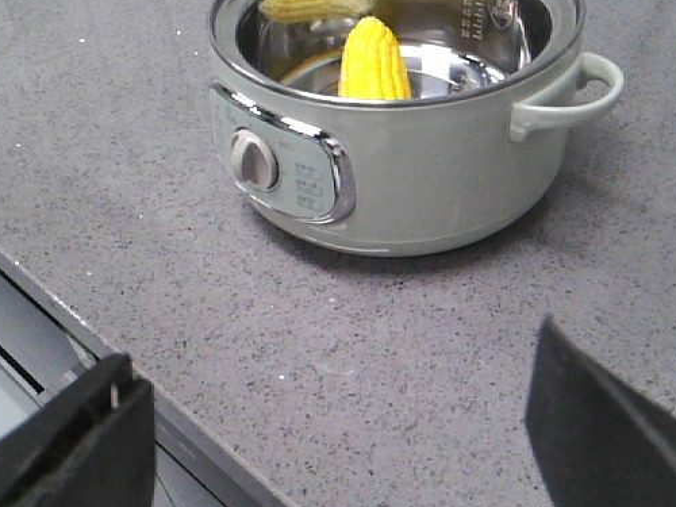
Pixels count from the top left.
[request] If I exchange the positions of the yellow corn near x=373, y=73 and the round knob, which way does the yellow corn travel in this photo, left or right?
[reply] left
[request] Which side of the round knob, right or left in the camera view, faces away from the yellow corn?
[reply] left
